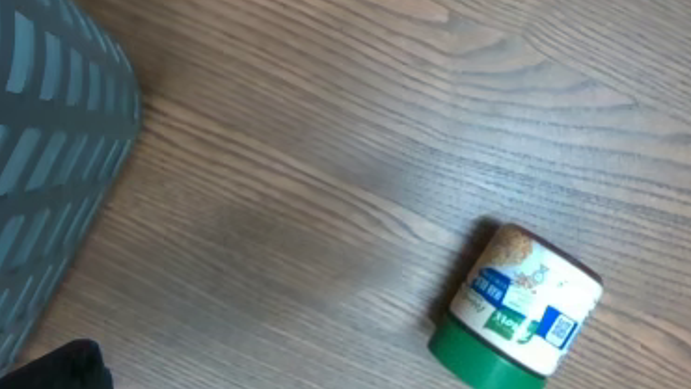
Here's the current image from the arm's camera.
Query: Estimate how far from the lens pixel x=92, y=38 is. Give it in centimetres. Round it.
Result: 26 centimetres
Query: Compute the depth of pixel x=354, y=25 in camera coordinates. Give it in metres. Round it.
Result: 0.37 metres
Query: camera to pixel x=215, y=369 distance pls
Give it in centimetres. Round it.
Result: 37 centimetres
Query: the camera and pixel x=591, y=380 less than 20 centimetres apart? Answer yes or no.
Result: No
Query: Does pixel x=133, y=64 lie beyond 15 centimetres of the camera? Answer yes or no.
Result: Yes
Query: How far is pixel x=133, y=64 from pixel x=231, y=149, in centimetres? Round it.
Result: 8 centimetres
